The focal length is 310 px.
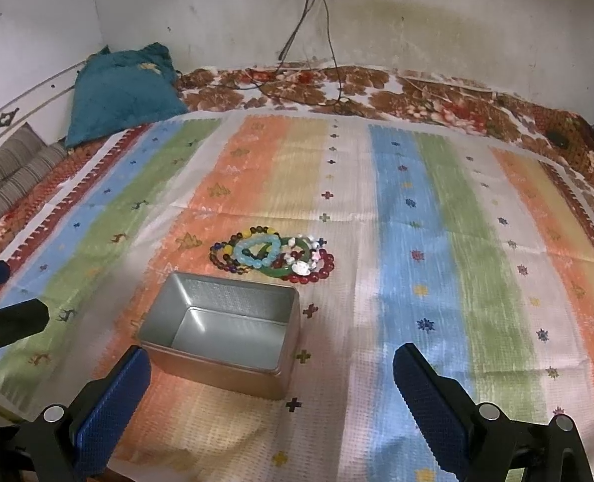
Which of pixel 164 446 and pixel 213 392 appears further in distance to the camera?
pixel 213 392

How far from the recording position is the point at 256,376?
0.235 m

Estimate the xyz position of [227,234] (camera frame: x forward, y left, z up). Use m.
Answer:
(0.447, 0.103, 0.010)

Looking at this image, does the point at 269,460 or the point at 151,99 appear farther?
the point at 151,99

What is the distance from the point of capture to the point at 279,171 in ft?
1.871

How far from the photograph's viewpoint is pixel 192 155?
2.084ft

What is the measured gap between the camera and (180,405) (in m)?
0.260

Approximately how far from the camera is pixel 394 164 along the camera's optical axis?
589 millimetres

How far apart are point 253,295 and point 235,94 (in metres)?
0.800

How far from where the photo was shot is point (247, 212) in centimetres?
48.7

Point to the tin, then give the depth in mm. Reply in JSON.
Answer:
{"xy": [222, 333], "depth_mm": 324}

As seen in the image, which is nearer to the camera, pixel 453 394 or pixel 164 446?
pixel 453 394

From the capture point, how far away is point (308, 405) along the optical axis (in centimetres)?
26.2

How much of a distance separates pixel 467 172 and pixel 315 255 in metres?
0.425

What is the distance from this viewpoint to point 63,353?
28.3 centimetres

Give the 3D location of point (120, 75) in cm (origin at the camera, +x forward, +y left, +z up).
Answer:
(79.0, 57.1, 56.8)

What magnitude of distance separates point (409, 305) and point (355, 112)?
61.7 centimetres

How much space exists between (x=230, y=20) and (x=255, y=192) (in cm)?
84.5
